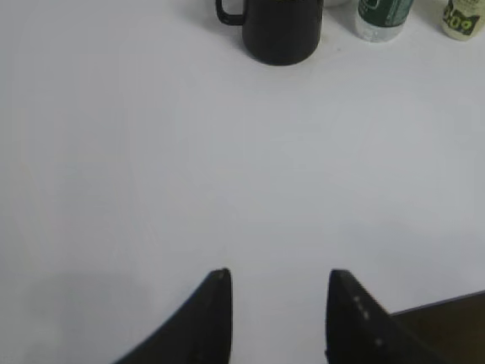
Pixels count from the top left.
1. What tool-frame translation puts the tip on the black cup at 282,29?
right 0.007 meters; up 0.075 meters; forward 0.359 meters
